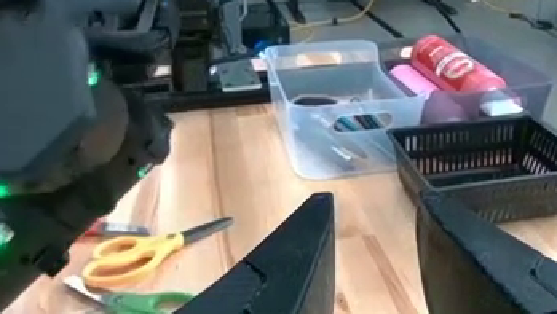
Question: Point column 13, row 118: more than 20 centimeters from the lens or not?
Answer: Nope

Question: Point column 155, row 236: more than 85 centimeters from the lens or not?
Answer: Nope

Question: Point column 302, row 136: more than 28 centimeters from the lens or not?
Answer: Yep

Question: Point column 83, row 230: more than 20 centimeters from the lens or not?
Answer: Yep

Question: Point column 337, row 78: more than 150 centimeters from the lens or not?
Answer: Nope

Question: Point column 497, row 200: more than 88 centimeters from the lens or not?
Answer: Nope

